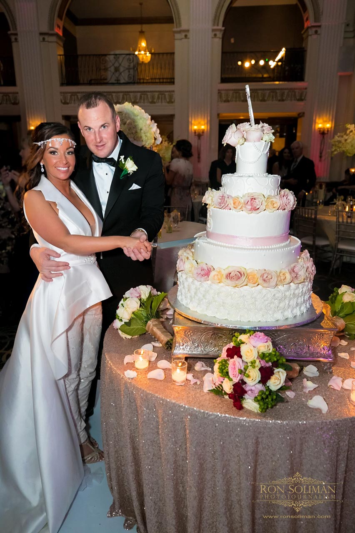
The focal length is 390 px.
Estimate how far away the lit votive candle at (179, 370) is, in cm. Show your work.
Edge pixels: (178, 358), (178, 385)
True span ≈ 12.8 cm
Span in pixels = 385 − 358 = 27 px
Depth = focal length × true span / span in pixels = 390 × 12.8 / 27 = 184.9 cm
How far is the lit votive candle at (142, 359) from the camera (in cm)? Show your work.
Edge pixels: (141, 348), (141, 370)
True span ≈ 11.4 cm
Span in pixels = 370 − 348 = 22 px
Depth = focal length × true span / span in pixels = 390 × 11.4 / 22 = 202.1 cm
